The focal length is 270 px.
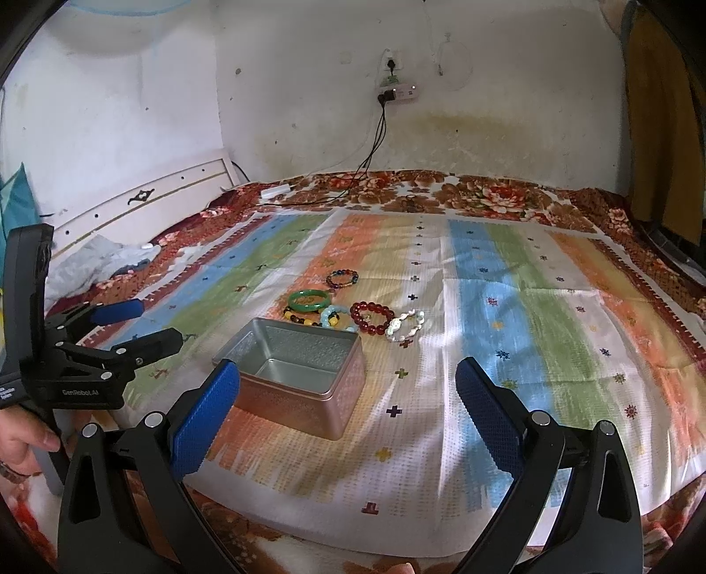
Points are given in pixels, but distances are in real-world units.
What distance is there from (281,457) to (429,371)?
0.194 metres

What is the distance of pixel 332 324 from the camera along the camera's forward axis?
415mm

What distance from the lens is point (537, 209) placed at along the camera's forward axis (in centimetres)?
80.8

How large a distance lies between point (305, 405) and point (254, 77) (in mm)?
1532

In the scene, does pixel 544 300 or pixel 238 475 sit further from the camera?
pixel 544 300

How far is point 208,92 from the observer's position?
41.56 inches

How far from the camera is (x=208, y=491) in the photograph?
0.589 ft

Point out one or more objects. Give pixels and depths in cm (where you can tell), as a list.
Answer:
- empty open metal tin [339, 400]: 23.1 cm
- white headboard [145, 207]: 86.8 cm
- red bead bracelet [372, 316]
- white bead bracelet [405, 326]
- green bangle [308, 300]

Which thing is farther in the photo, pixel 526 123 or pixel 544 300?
pixel 526 123

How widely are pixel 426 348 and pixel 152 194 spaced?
122.1 cm

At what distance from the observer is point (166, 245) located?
791 mm

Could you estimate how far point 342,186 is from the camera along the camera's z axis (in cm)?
113.9

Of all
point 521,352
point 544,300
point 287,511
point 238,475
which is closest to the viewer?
point 287,511

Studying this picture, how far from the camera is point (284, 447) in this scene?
0.232m

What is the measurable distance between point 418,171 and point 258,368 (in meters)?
1.046

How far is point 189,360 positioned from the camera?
342 mm

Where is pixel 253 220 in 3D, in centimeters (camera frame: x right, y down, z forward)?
(-36.9, -26.0, 95.1)

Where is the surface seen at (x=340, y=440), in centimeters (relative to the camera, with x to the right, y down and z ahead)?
(-1.1, 14.9, 23.7)
